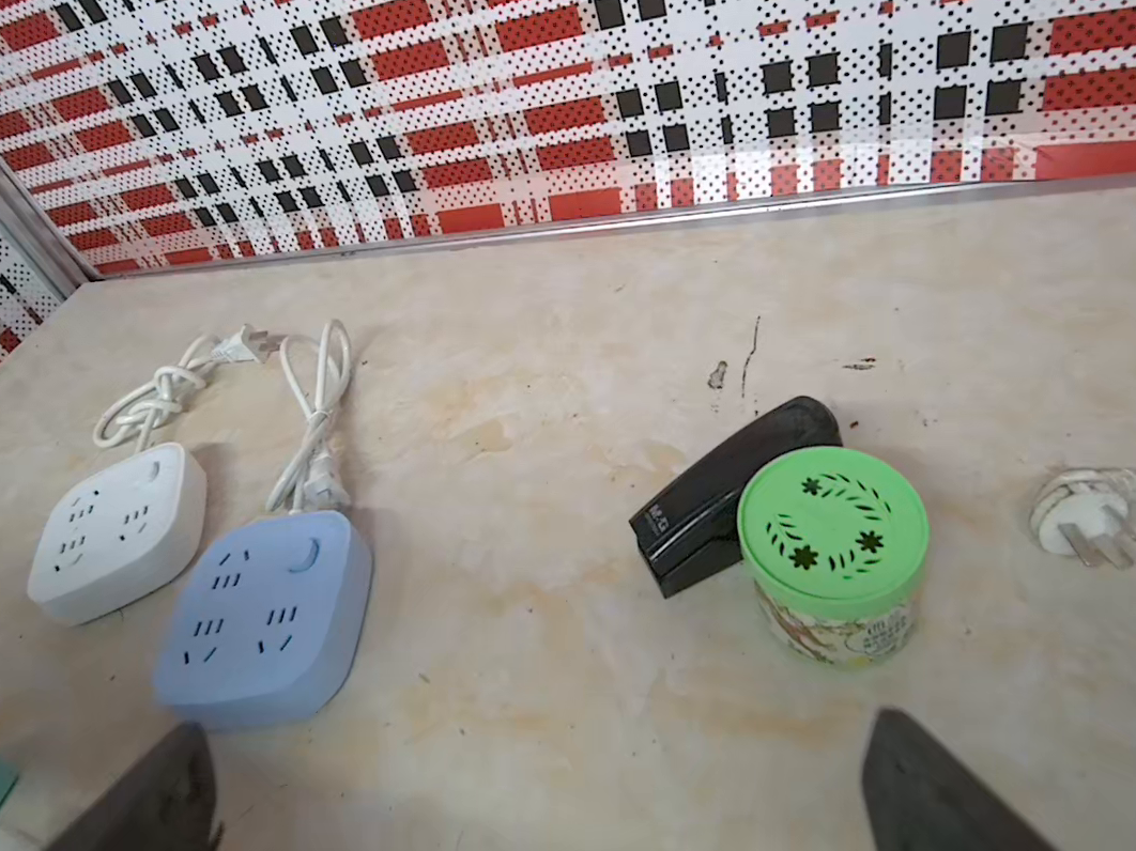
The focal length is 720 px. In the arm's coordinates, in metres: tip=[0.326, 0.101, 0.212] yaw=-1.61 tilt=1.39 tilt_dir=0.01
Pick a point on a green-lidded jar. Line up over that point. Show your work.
Green-lidded jar: at (833, 524)
Spot straight below the gripper: below the picture
Offset right in the picture ≈ 0.082 m
Offset up in the picture ≈ 0.136 m
Picture right, in the arm's axes = (cos(yaw), sin(yaw)) = (cos(-1.61), sin(-1.61)) = (-0.039, -0.999)
Picture up, in the arm's axes = (-sin(yaw), cos(yaw)) = (0.999, -0.039)
Move = offset right × picture right + offset up × picture up = 0.082 × (-0.039, -0.999) + 0.136 × (0.999, -0.039) = (0.133, -0.087) m
Target = tip + move = (0.326, 0.101) + (0.133, -0.087) = (0.459, 0.014) m
Length of the move = √(0.133² + (-0.087)²) = 0.159 m
Lined up to begin with (within 0.02 m)? 0.159 ≥ 0.02, so no
